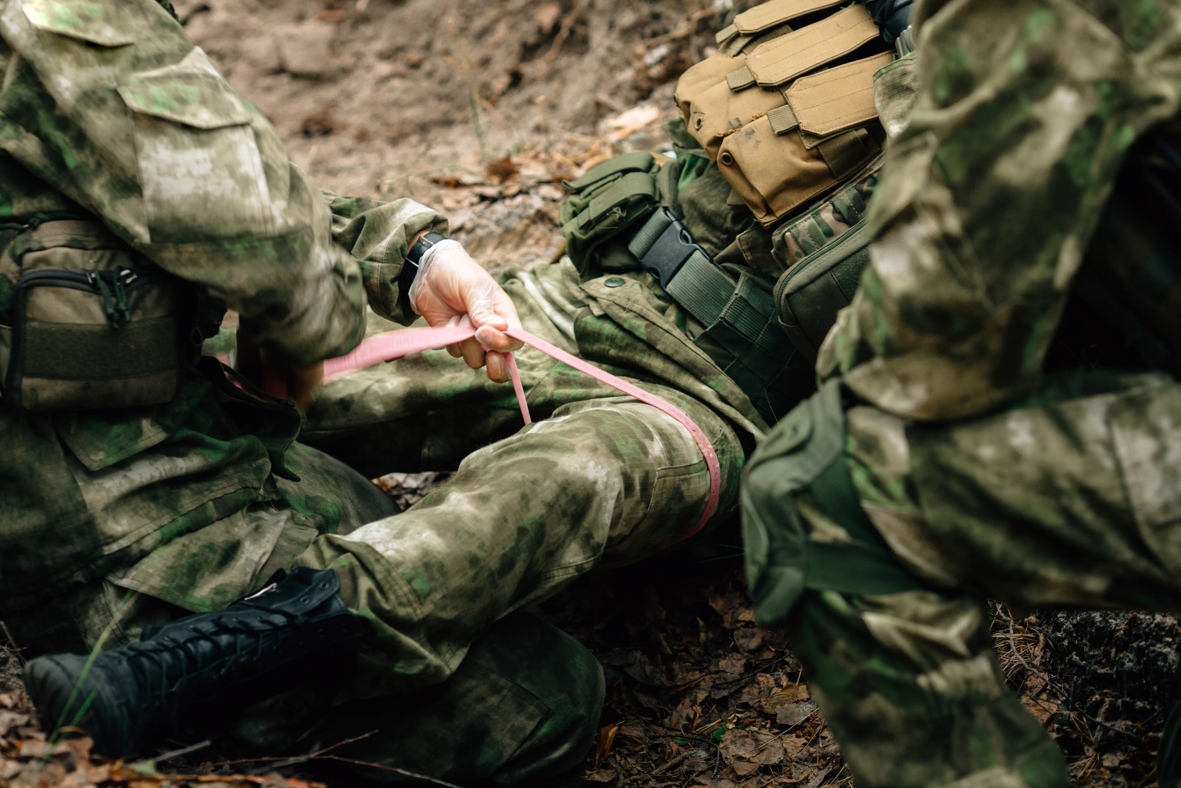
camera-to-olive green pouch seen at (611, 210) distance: 1.207 m
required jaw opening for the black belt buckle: 0.062 m
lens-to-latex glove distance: 1.085 m
